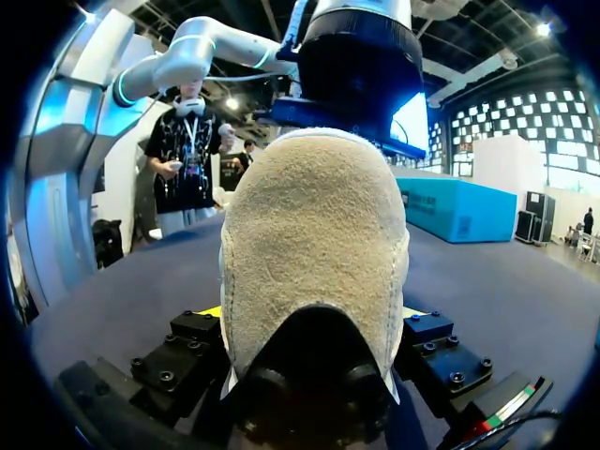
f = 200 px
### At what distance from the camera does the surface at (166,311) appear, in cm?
Around 13.6 cm.

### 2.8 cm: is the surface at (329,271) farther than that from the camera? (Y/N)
Y.

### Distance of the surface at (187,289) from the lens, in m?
About 0.180 m.

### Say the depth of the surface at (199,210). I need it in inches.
40.0 in from the camera.

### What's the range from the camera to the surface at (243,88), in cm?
Approximately 397.9 cm.

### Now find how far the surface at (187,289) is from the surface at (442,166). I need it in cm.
681.6 cm

